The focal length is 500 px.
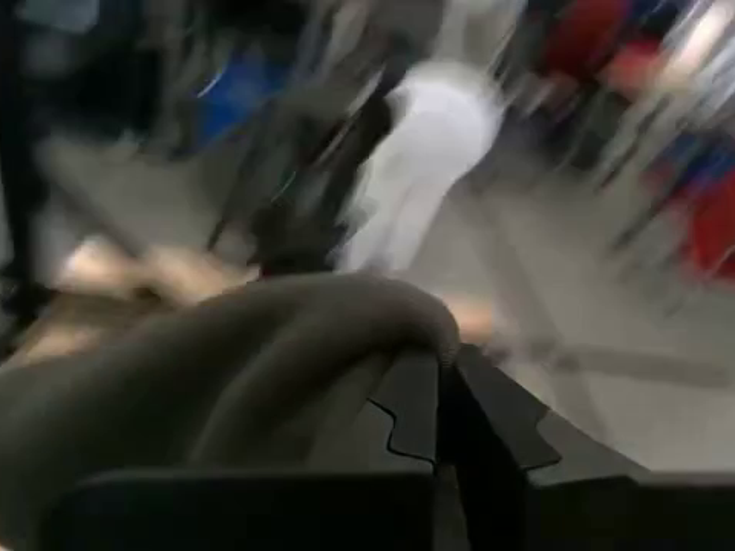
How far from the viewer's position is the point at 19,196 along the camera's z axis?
0.593 m

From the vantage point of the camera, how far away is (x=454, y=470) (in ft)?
0.301

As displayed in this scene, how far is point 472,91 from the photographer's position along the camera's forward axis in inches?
64.18

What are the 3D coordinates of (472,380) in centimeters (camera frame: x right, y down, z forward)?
(1.8, 1.8, 8.4)

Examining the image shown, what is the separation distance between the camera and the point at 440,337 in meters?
0.103

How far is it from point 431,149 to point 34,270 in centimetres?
136.9

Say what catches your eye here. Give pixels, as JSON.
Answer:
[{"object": "olive garment", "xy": [365, 328]}]

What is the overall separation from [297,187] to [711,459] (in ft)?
8.135

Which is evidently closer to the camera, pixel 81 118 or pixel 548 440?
pixel 548 440

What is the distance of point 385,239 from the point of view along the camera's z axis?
2171mm

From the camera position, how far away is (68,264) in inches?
31.39

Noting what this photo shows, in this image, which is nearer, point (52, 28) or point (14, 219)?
point (14, 219)

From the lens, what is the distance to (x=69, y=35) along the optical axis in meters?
2.240

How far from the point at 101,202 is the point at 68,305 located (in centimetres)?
165.4

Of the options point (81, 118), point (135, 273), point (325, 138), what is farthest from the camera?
point (81, 118)

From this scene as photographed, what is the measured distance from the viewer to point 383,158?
186.0 cm

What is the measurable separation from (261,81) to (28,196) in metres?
2.154

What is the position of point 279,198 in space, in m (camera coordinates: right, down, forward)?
(-0.067, -0.059, 0.387)
